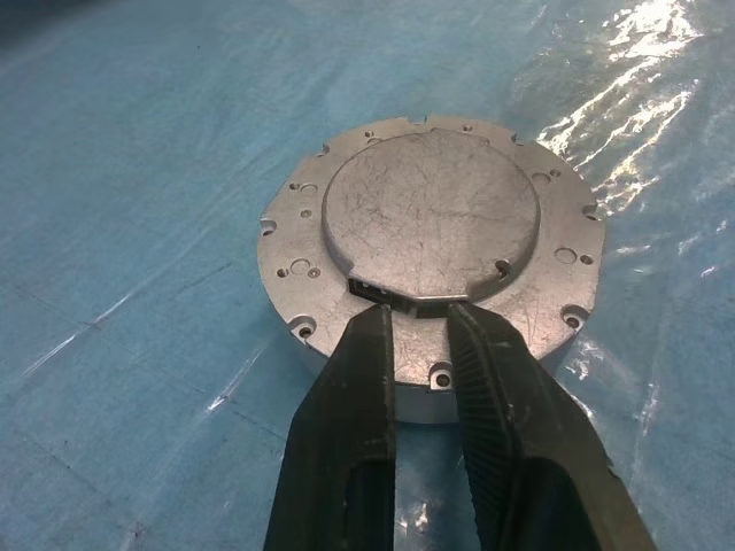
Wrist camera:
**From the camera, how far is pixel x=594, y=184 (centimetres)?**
~17.4 cm

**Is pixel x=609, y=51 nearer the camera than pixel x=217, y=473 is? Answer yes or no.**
No

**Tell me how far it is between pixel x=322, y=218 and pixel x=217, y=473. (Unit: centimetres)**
~7.4 cm

